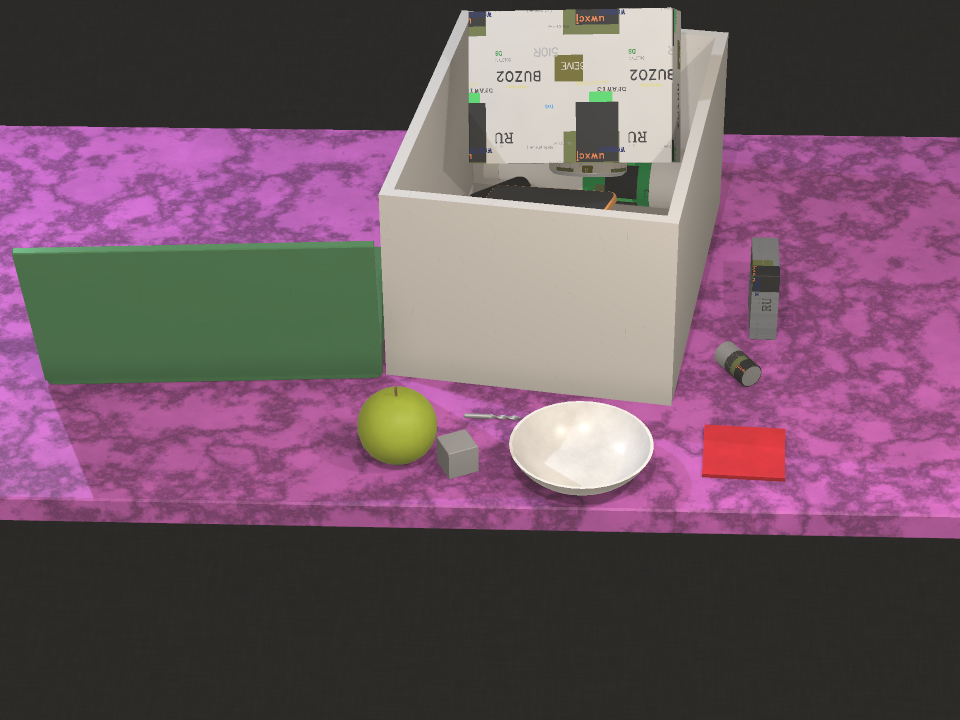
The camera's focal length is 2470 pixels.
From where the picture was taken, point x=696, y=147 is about 2.52 m away.
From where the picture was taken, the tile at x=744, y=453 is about 2.46 m away.
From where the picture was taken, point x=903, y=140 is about 2.96 m away.
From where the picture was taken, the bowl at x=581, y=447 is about 2.47 m away.
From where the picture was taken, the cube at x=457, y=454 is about 2.42 m away.
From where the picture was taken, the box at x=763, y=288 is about 2.59 m away.
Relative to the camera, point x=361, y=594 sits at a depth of 3.53 m.
